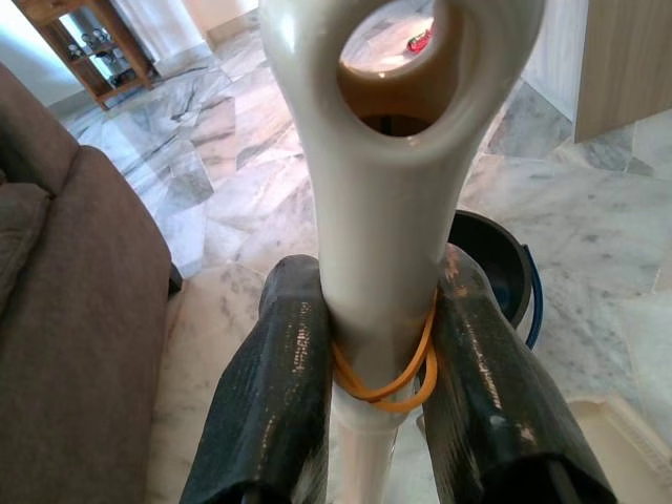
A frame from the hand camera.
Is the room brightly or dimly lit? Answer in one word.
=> Brightly
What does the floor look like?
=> The floor is shiny, marble-like stone in irregular pieces of white, grey and pinkish tones.
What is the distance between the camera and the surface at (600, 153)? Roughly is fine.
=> The depth of the surface at (600, 153) is 1.03 meters.
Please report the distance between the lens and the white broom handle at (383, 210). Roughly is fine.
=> The camera depth at the white broom handle at (383, 210) is 0.06 meters.
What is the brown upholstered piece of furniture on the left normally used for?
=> Sitting on
